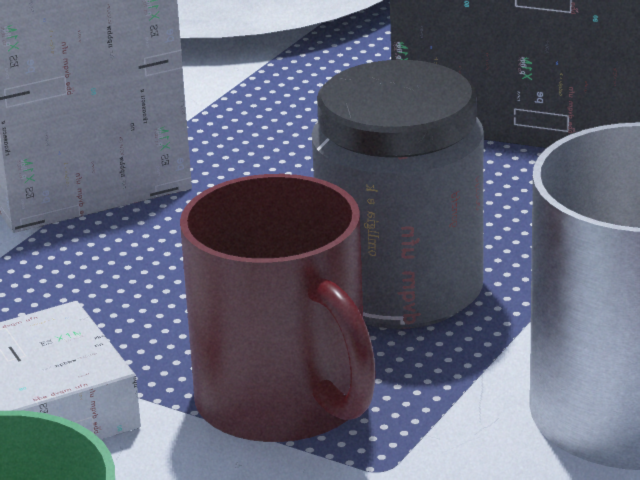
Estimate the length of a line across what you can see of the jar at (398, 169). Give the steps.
Physical span ~ 12.1 cm
Endpoints: (398, 60), (398, 328)
Apparent span = 328 - 60 = 268 px
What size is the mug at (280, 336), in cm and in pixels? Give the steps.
Physical span ~ 11.4 cm
Endpoints: (267, 174), (289, 440)
Apparent span = sqrt((289 - 267)**2 + (440 - 174)**2) = 267 px
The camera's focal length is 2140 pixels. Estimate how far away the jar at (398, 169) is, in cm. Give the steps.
Distance = focal length * physical span / apparent span = 2140 * 12.1 / 268 = 96.6 cm
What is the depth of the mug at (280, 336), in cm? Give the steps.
Distance = focal length * physical span / apparent span = 2140 * 11.4 / 267 = 91.4 cm
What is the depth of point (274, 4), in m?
1.272
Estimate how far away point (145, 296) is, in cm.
99.7
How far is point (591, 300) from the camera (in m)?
0.835
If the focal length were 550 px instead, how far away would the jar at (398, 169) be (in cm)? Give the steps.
Distance = focal length * physical span / apparent span = 550 * 12.1 / 268 = 24.8 cm
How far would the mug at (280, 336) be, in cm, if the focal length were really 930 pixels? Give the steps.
Distance = focal length * physical span / apparent span = 930 * 11.4 / 267 = 39.7 cm
